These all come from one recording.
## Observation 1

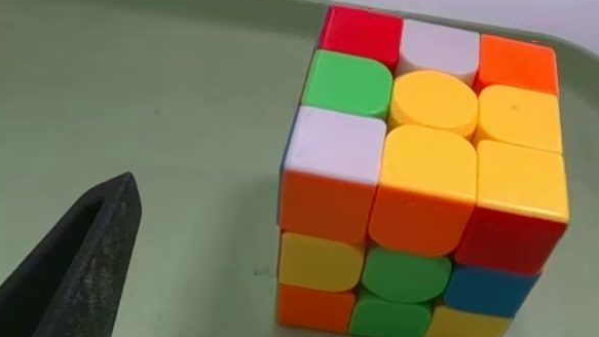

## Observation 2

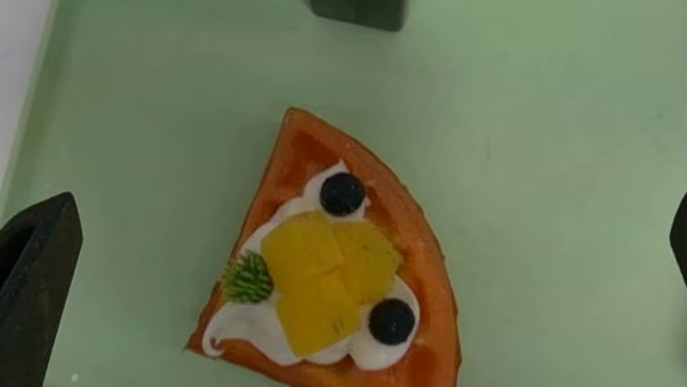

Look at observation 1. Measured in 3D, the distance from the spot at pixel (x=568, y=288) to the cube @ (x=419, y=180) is eight centimetres.
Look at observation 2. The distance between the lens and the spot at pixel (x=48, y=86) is twenty-eight centimetres.
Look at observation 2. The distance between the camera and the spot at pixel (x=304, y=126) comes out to twenty-four centimetres.
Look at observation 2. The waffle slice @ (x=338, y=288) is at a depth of twenty-one centimetres.
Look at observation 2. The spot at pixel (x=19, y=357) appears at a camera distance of nine centimetres.
